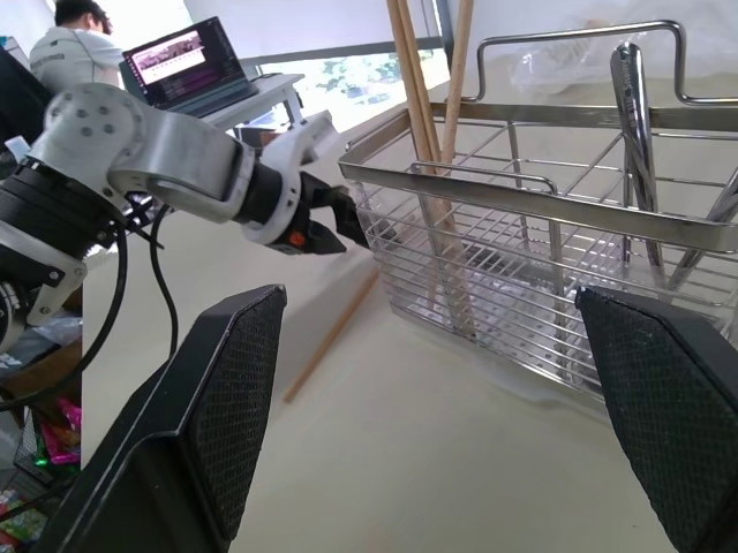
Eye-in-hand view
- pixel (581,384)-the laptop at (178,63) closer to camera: pixel (581,384)
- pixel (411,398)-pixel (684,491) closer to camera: pixel (684,491)
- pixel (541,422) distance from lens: 253 millimetres
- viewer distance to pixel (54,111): 268 millimetres
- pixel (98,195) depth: 271 millimetres
